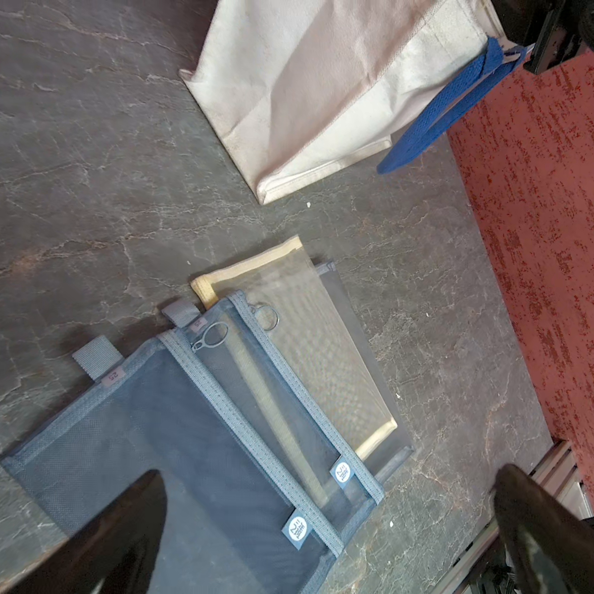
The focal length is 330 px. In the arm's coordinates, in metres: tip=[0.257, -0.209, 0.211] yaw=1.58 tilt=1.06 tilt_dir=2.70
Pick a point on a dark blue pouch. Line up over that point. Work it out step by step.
Dark blue pouch: pixel (147, 443)
Spot straight below the gripper: (159, 468)
Gap right in the picture ≈ -0.011 m
Gap up in the picture ≈ 0.016 m
Picture right, in the arm's axes = (cos(yaw), sin(yaw)) = (cos(1.58), sin(1.58)) = (-0.009, 1.000)
Picture up, in the arm's axes = (-sin(yaw), cos(yaw)) = (-1.000, -0.009)
Move = gap right × picture right + gap up × picture up = -0.011 × (-0.009, 1.000) + 0.016 × (-1.000, -0.009) = (-0.016, -0.011) m
Target = tip + move = (0.257, -0.209) + (-0.016, -0.011) = (0.241, -0.220) m
Length of the move = √((-0.016)² + (-0.011)²) = 0.019 m
Lined up before the move (within 0.02 m)? 0.019 < 0.02, so yes
